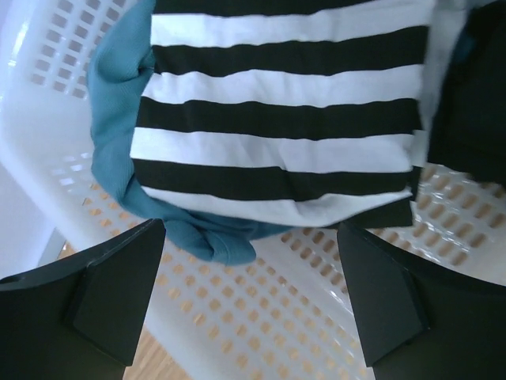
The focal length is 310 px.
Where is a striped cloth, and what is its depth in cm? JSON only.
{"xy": [278, 118], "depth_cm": 17.6}
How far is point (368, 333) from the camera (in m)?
0.11
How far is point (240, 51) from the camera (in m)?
0.18
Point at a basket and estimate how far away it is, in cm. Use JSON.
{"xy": [273, 318], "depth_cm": 18.8}
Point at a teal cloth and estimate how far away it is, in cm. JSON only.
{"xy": [122, 63], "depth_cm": 19.4}
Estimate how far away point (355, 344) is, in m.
0.20
